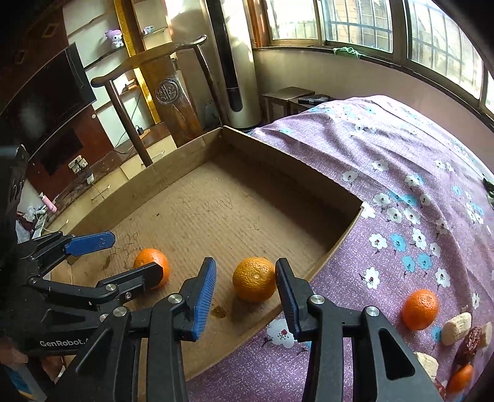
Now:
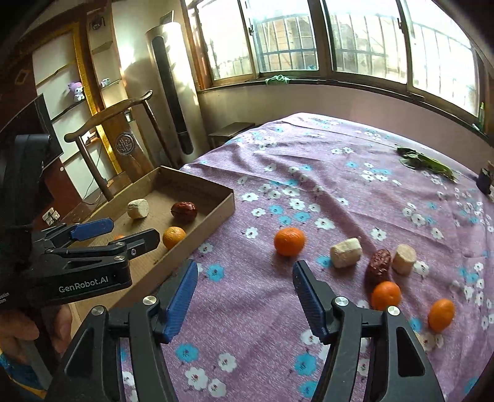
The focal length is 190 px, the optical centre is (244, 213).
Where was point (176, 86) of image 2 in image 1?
[230, 40]
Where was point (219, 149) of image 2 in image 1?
[303, 117]
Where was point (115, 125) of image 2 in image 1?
[158, 70]
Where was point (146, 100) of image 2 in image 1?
[198, 44]
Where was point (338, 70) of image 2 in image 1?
[413, 59]
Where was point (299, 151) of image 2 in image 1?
[404, 150]
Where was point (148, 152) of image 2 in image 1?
[192, 104]
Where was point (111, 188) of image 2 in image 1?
[146, 138]
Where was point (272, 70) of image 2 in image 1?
[340, 41]
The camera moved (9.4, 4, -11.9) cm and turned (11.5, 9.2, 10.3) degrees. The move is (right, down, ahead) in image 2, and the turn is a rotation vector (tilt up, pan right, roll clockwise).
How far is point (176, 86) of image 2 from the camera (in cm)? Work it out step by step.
Match in image 1: (230, 40)
Lens distortion: too large to triangulate
Depth by eye ≈ 142.9 cm
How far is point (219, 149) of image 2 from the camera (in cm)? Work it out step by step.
Match in image 1: (303, 117)
Lens distortion: too large to triangulate
Depth by eye ≈ 47.5 cm
